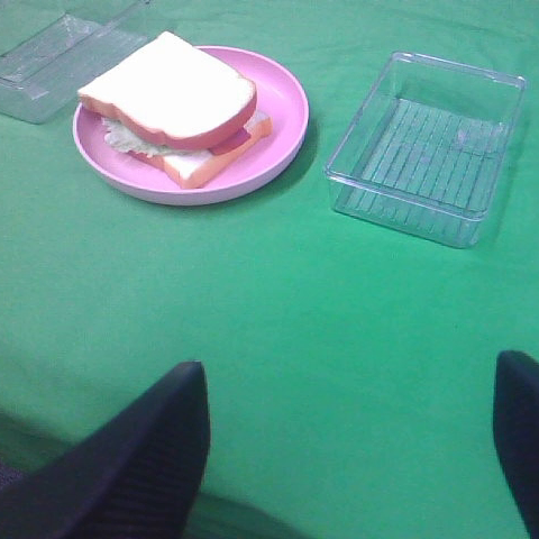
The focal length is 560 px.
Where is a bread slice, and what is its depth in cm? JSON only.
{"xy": [173, 94], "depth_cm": 48.0}
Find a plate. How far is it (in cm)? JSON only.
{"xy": [281, 94], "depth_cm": 54.8}
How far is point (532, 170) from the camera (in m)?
0.509
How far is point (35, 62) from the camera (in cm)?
58.6
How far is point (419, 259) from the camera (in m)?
0.440
